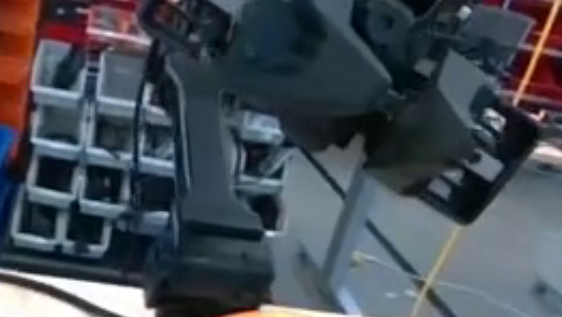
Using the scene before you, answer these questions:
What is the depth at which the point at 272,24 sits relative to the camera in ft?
0.89

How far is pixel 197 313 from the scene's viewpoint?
461 millimetres

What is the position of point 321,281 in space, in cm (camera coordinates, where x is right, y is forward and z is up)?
(15.0, 271.8, -47.8)

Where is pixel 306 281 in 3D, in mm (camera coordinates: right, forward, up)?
(94, 2726, -480)

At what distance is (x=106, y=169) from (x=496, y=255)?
2.25 m

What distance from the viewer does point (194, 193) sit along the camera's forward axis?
19.43 inches

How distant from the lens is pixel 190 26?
296 mm

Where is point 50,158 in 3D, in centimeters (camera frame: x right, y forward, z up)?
(-69.6, 203.1, 0.4)

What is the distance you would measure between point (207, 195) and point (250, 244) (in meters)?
0.05

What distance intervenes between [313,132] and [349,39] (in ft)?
0.17

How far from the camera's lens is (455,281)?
3.19 metres

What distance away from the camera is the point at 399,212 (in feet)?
12.71

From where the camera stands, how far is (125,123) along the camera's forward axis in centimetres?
206.6

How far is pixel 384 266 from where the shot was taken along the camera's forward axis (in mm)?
3116

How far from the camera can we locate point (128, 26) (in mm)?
2038
